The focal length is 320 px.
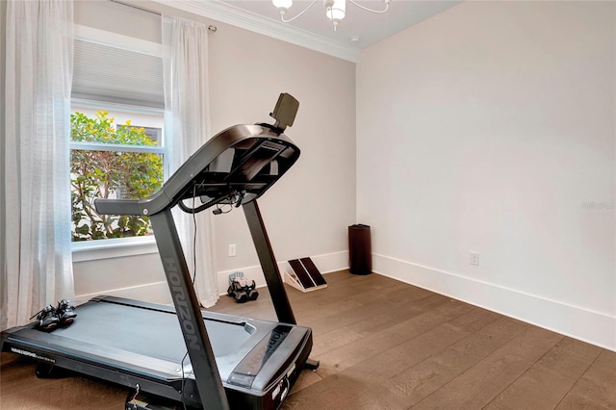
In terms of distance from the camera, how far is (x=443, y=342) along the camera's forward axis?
2164 millimetres

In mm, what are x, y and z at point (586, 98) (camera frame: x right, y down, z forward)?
(1889, -721, 2164)

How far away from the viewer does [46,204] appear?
2.21 metres

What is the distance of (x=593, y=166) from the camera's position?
2146 mm

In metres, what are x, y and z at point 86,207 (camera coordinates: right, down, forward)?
(-1.81, 0.02, 2.60)

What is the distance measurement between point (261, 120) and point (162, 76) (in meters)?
0.97

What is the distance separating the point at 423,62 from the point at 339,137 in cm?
119

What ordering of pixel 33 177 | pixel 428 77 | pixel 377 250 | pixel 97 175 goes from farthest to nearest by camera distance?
pixel 377 250 → pixel 428 77 → pixel 97 175 → pixel 33 177

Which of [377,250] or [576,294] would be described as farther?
[377,250]

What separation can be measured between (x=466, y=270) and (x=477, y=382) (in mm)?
1340

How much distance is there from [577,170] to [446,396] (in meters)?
1.78

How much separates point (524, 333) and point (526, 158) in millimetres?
1309

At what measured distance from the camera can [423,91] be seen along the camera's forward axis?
3205 mm

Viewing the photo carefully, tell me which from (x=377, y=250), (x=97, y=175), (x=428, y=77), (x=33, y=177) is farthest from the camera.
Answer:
(x=377, y=250)

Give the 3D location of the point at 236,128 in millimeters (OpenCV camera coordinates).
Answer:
(-277, -295, 1232)

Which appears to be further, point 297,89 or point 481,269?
point 297,89

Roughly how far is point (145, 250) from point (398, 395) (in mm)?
2228

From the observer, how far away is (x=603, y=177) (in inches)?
82.9

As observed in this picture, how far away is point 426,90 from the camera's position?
125 inches

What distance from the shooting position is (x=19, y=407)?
153 centimetres

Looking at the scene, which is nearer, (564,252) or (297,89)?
(564,252)

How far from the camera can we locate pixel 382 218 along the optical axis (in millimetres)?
3725

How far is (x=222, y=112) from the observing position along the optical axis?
120 inches
